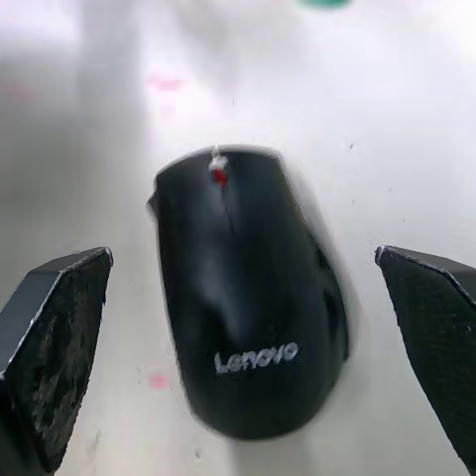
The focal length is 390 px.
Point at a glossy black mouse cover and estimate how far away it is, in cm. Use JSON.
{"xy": [257, 314], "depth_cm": 13.0}
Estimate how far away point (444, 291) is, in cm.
7.3
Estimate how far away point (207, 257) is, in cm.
14.6
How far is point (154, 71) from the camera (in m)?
0.258
